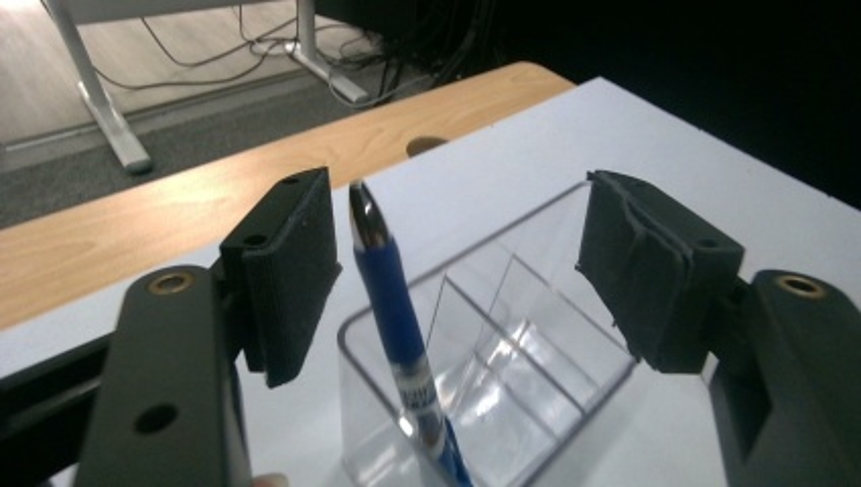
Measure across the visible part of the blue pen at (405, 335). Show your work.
Actual span: about 1.1 cm
Endpoints: (382, 343), (419, 331)
Span in pixels = sqrt((419 - 382)^2 + (343 - 331)^2) = 39 px
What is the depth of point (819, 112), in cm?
78.6
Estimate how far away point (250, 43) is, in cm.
179.2
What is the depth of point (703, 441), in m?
0.22
